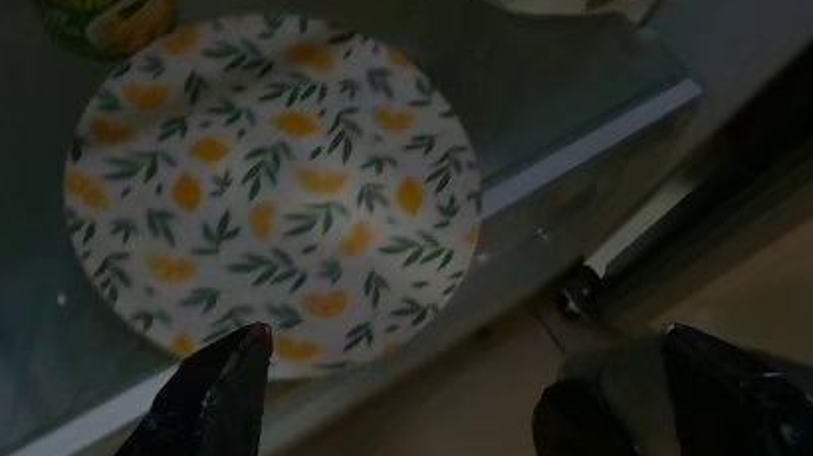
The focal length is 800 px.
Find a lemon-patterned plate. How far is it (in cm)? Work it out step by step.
Location: (272, 171)
Opposite edges: (73, 145), (475, 240)
Size in the image = √((475 - 73)² + (240 - 145)²) = 413 px
Actual size ≈ 14.1 cm
Depth = focal length × actual size / size in the image = 800 × 14.1 / 413 = 27.3 cm
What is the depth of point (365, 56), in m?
0.295
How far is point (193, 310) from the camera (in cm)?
25.8
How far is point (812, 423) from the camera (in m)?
0.078
